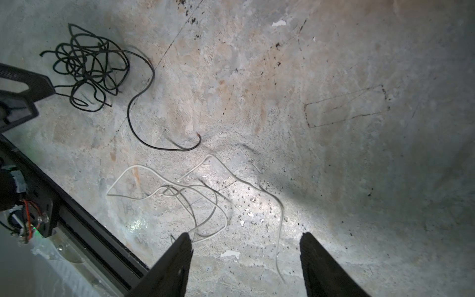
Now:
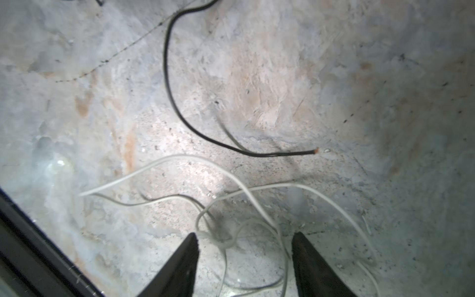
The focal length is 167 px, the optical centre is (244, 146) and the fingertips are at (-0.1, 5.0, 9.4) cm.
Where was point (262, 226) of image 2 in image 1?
[205, 189]
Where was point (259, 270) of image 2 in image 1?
[213, 218]
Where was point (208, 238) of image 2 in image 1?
[182, 207]
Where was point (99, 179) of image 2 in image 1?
[127, 191]
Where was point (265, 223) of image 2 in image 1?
[206, 187]
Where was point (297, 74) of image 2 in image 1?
[194, 100]
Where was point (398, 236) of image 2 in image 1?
[276, 168]
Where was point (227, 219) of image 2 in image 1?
[188, 192]
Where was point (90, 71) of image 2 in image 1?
[113, 138]
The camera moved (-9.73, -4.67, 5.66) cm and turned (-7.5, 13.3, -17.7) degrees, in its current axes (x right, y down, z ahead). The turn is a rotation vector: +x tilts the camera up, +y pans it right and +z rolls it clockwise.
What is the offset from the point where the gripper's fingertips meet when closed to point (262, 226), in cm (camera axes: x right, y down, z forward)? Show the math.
Match in image 1: (205, 189)
Lens distortion: small
Corrected for the turn = (205, 189) rotated by (7.5, -13.3, 17.7) degrees = (154, 148)
Disparity in x = 154 - 262 = -108 px
Pixels from centre = 154 - 244 = -90 px
Depth = (focal length * move right - pixels from centre * move ahead) / disparity = (167 * (-9.73) - (-90) * 5.66) / (-108) = (-1624.91 - (-509.4)) / (-108) = -1115.51 / (-108) = 10.3 cm
Right of the camera ~ 1.1 cm
Down from the camera ~ 4.6 cm
From the fingertips = (right, down, depth) - fingertips = (1.1, 4.6, 10.3) - (-0.1, 5.0, 9.4) = (1.2, -0.4, 0.9) cm
Between the fingers? maybe
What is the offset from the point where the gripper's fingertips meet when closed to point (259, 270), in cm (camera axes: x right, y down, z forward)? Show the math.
Match in image 1: (213, 218)
Lens distortion: small
Corrected for the turn = (213, 218) rotated by (7.5, -13.3, 17.7) degrees = (155, 179)
Disparity in x = 155 - 259 = -104 px
Pixels from centre = 155 - 244 = -89 px
Depth = (focal length * move right - pixels from centre * move ahead) / disparity = (167 * (-9.73) - (-89) * 5.66) / (-104) = (-1624.91 - (-503.74)) / (-104) = -1121.17 / (-104) = 10.8 cm
Right of the camera ~ 1.0 cm
Down from the camera ~ 7.5 cm
From the fingertips = (right, down, depth) - fingertips = (1.0, 7.5, 10.8) - (-0.1, 5.0, 9.4) = (1.1, 2.5, 1.4) cm
Between the fingers? no
